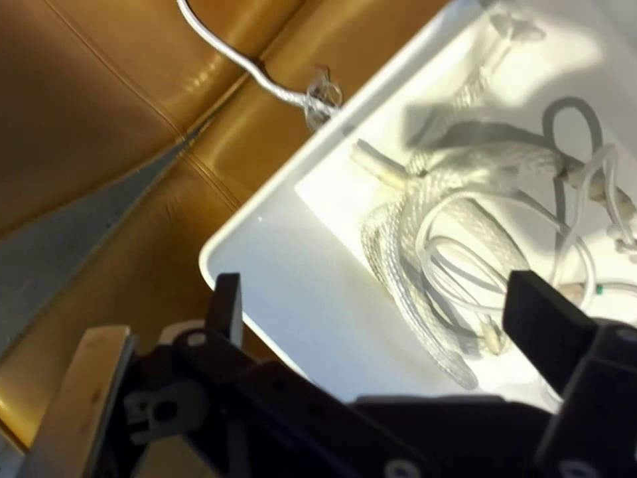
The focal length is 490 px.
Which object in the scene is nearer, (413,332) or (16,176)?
(16,176)

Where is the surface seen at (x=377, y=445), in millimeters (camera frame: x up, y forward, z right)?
(-32, 75, 9)

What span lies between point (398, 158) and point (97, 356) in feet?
1.14

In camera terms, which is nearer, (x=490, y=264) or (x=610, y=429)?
(x=610, y=429)

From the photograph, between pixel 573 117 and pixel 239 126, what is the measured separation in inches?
10.55

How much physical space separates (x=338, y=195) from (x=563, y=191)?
182 millimetres

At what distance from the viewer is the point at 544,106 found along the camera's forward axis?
0.37m

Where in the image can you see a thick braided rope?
(405, 299)

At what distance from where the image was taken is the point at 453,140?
401 millimetres

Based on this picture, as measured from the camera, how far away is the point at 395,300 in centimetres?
48.1

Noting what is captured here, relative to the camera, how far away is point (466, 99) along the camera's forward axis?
15.11 inches

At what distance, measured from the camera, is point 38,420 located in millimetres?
305

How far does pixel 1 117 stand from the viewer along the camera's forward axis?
34.8cm

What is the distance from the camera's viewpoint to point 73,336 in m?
0.34

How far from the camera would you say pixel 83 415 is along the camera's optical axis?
0.286 feet

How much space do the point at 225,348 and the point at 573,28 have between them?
1.139 feet

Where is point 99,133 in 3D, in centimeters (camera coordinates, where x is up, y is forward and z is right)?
(8.6, 38.7, -17.8)

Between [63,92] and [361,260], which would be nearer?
[63,92]
